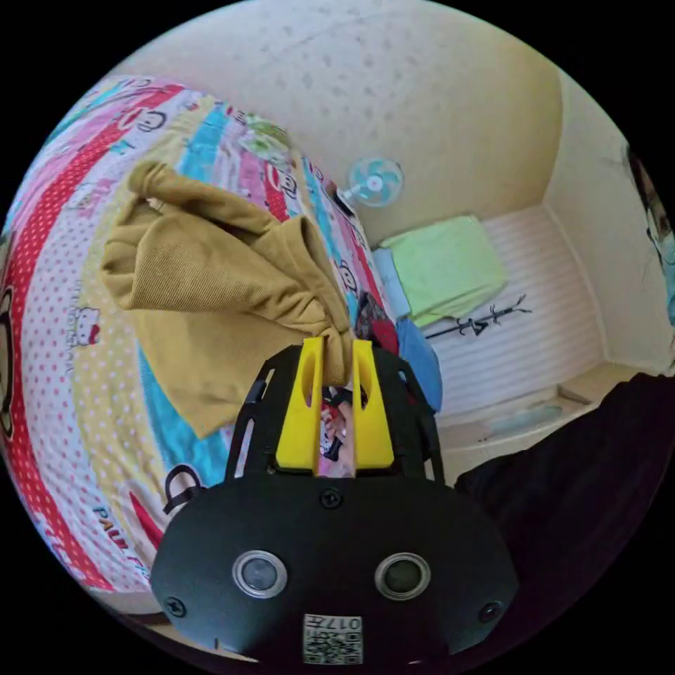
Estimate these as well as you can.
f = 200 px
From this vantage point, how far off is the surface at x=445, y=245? I'd say 202 centimeters.
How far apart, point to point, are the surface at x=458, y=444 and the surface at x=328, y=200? roughly 269 centimeters
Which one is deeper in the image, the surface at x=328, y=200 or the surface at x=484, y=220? The surface at x=484, y=220, I'd say.
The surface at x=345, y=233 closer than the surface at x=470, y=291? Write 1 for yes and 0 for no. 1
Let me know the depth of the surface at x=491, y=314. About 205 centimeters.
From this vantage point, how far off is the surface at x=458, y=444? Estimated at 191 centimeters.
